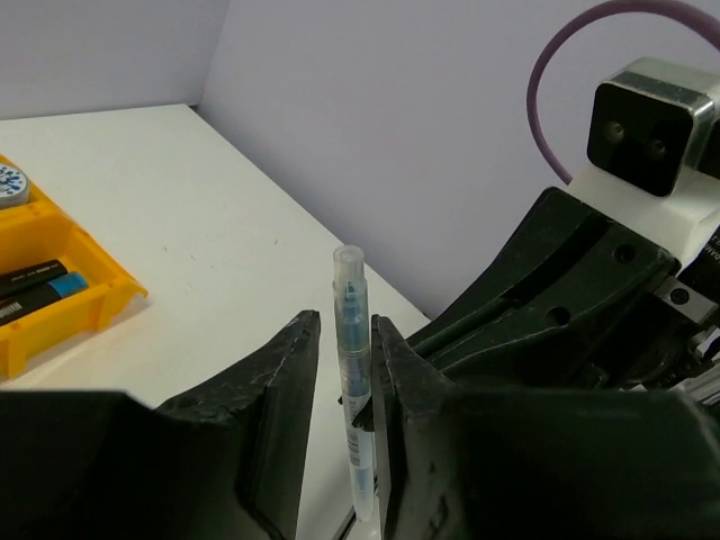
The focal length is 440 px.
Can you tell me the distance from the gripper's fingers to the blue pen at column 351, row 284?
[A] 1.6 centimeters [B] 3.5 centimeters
B

